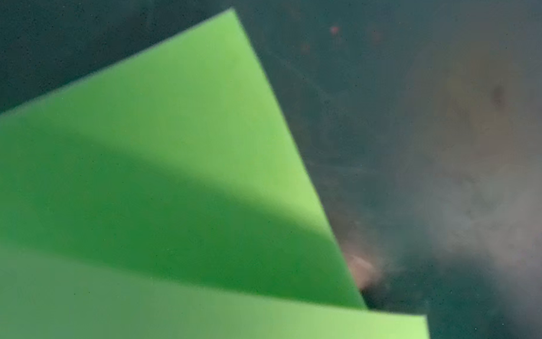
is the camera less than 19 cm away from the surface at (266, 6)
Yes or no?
Yes
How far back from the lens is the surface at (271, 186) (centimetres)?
9.3
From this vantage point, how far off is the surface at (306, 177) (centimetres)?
9.4
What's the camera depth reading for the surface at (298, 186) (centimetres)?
9.4
